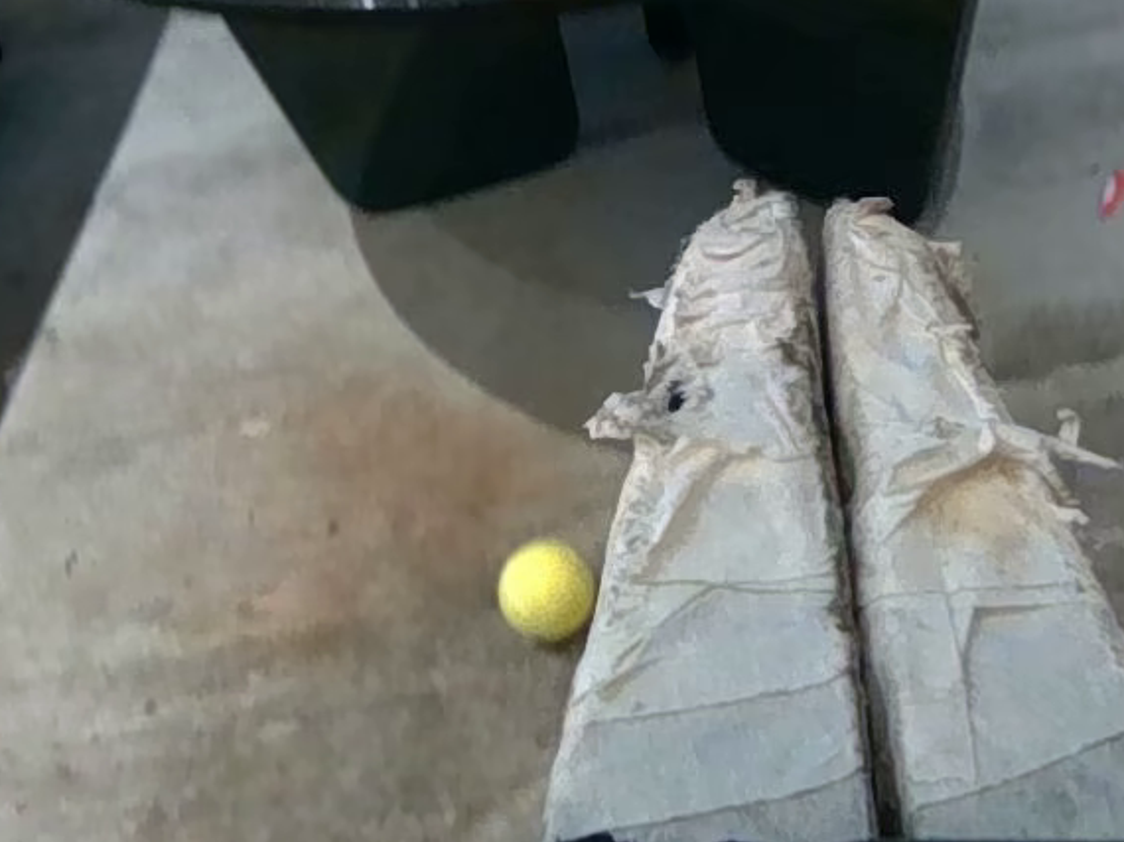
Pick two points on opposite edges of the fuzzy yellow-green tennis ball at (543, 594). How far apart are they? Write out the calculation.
Actual size ≈ 6.3 cm
Endpoints: (512, 626), (580, 558)
Size in the image = √((580 - 512)² + (626 - 558)²) = 96 px
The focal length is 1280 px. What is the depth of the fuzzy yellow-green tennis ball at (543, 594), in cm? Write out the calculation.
Depth = focal length · actual size / size in the image = 1280 · 6.3 / 96 = 84.0 cm
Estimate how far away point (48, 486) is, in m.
1.048
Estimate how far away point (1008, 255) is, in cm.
110.1
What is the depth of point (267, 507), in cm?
100.2
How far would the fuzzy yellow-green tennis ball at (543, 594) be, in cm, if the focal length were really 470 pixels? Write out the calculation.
Depth = focal length · actual size / size in the image = 470 · 6.3 / 96 = 30.8 cm
